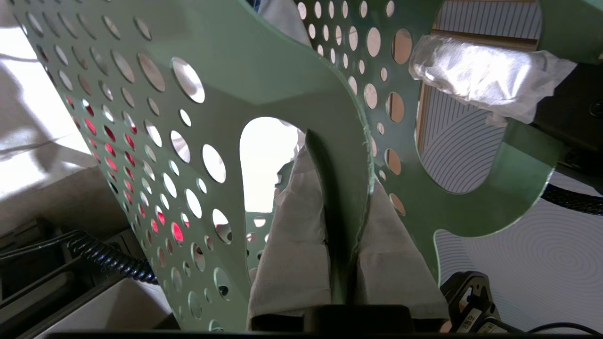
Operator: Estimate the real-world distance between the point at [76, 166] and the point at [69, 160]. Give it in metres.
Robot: 0.015
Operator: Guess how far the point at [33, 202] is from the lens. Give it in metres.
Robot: 0.485
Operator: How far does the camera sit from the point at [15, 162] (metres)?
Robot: 0.453
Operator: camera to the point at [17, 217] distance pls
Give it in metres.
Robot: 0.476
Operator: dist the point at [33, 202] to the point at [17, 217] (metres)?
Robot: 0.030
